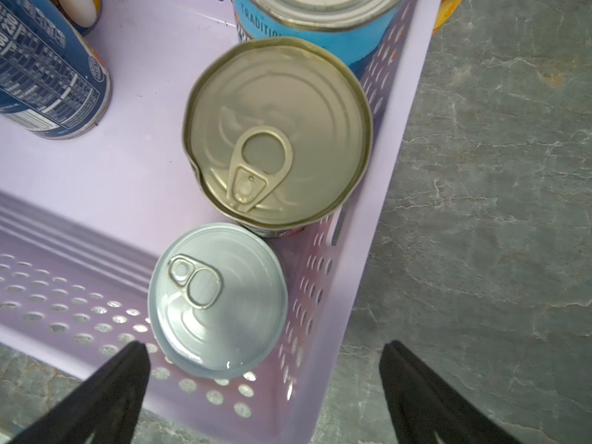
Prompt: Work out how the tool tip must move in its own frame to touch the pale-lidded tin near (278, 131).
Response: 6 mm right / 72 mm up / 37 mm forward

Prompt: Relative to the claw's center line in the wrist camera, how far up or down is the blue-label can near (2, 51)?
Response: 102 mm up

Prompt: How far into the scene is the blue-label can near (2, 51), counting from the camera?
Response: 137 mm

Prompt: Could you tell me how far to the left or right the blue-label can near (2, 51) is from the fingers?
Response: 145 mm left

